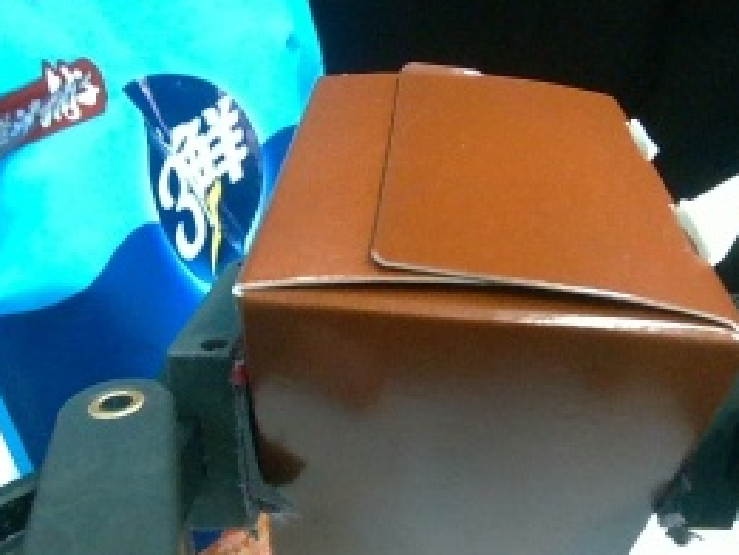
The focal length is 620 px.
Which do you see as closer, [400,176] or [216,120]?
[400,176]

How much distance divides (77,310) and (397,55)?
0.980 meters

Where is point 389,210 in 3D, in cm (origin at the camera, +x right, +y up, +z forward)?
(0.2, 0.8, 7.2)

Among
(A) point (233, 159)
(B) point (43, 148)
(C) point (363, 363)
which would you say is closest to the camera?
(C) point (363, 363)

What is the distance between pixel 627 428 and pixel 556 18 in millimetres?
978

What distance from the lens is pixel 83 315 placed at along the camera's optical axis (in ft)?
0.425

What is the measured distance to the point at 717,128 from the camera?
911mm

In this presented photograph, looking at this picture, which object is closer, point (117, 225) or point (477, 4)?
point (117, 225)

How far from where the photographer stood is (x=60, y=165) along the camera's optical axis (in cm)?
12.1

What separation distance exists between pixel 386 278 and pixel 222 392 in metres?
0.027

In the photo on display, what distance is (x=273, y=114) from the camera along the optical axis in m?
0.205

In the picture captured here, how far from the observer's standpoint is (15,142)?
0.109 m

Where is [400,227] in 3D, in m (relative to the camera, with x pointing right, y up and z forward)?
(0.004, 0.006, 0.070)

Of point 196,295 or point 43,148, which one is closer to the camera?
point 43,148

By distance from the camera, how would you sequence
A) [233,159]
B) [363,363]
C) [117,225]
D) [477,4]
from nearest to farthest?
1. [363,363]
2. [117,225]
3. [233,159]
4. [477,4]

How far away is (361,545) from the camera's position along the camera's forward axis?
0.087m

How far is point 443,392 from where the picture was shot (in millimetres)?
68

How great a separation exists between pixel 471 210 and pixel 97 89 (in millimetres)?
98

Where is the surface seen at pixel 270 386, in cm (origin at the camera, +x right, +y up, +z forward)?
(-1.1, -1.2, 6.9)

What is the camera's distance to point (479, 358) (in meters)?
0.065

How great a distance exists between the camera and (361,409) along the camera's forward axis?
2.77 inches

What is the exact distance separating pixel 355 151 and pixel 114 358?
8.4 centimetres
